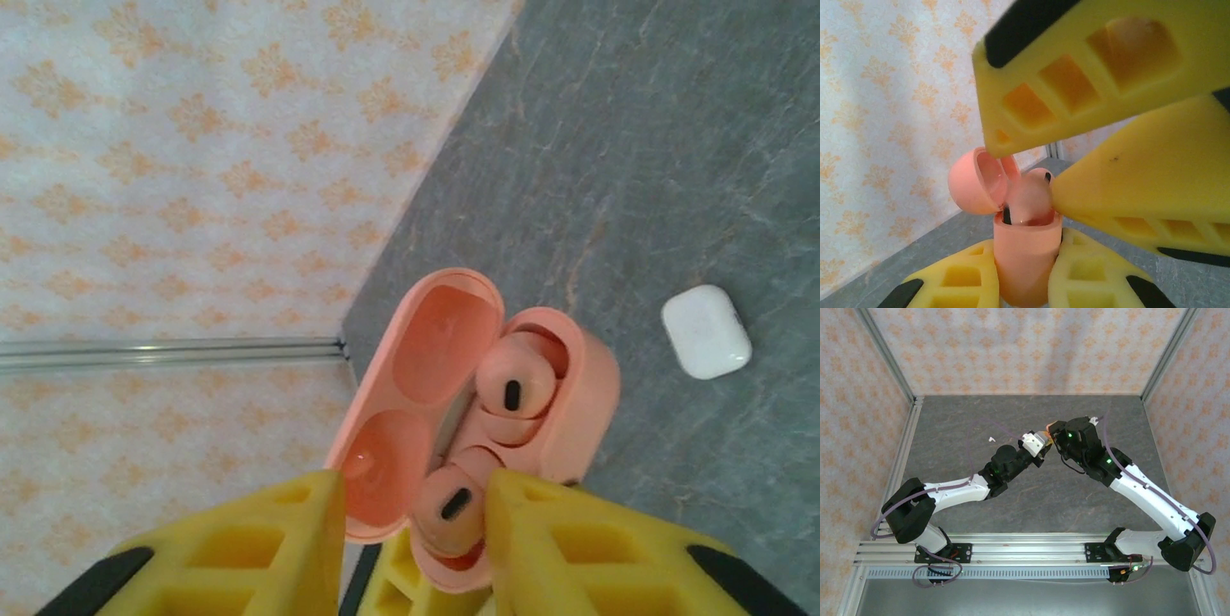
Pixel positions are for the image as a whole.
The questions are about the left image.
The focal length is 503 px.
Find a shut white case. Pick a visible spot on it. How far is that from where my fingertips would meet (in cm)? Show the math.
Where the fingertips would meet: at (417, 492), depth ~ 9.3 cm
Shut white case: at (706, 331), depth ~ 32.6 cm
Forward = object depth - fingertip depth = 32.6 - 9.3 = 23.3 cm
Right of the fingertips ~ 19.1 cm
Down from the fingertips ~ -1.7 cm
Total distance = sqrt(forward**2 + right**2 + down**2) = sqrt(23.3**2 + 19.1**2 + (-1.7)**2) = 30.2 cm
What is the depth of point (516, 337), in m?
0.10
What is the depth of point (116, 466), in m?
0.70
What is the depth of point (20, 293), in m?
0.64
